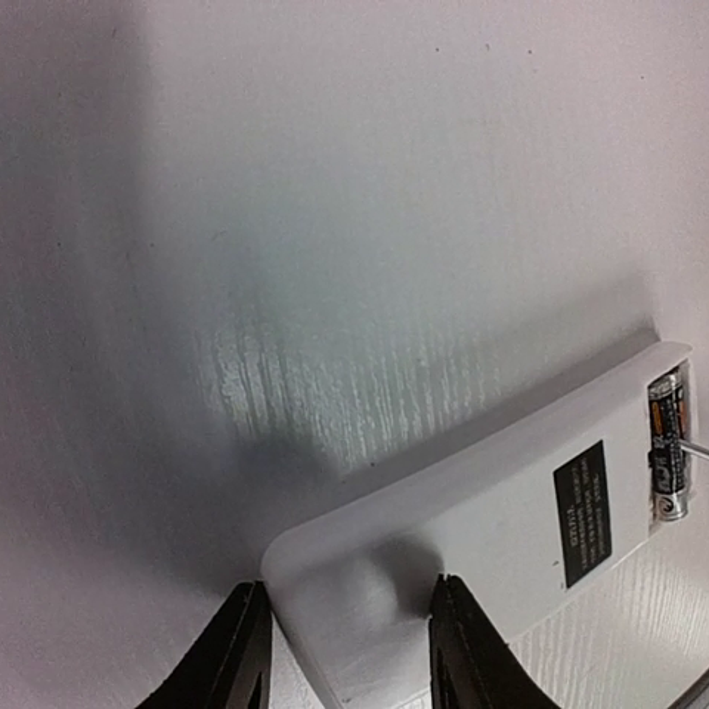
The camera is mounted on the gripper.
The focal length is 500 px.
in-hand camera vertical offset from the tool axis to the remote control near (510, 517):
13 millimetres up
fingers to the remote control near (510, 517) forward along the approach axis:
12 millimetres
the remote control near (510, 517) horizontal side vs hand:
right
